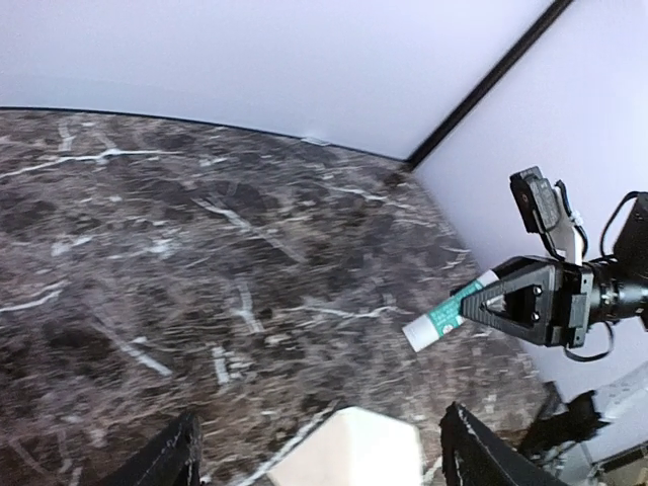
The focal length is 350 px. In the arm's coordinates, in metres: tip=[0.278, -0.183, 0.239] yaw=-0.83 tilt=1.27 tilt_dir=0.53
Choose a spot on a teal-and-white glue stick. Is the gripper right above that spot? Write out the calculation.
Teal-and-white glue stick: at (441, 319)
Going straight down, the gripper lands at: (170, 473)
Error right in the picture ≈ 0.146 m
Error up in the picture ≈ 0.112 m
Picture right, in the arm's axes = (cos(yaw), sin(yaw)) = (cos(-0.83), sin(-0.83)) = (0.675, -0.738)
Picture up, in the arm's axes = (-sin(yaw), cos(yaw)) = (0.738, 0.675)
Move = error right · picture right + error up · picture up = 0.146 · (0.675, -0.738) + 0.112 · (0.738, 0.675) = (0.181, -0.032) m
New position = tip + move = (0.278, -0.183) + (0.181, -0.032) = (0.459, -0.215) m
Length of the move = √(0.181² + (-0.032)²) = 0.184 m
Lined up (within 0.02 m)? 0.184 ≥ 0.02, so no
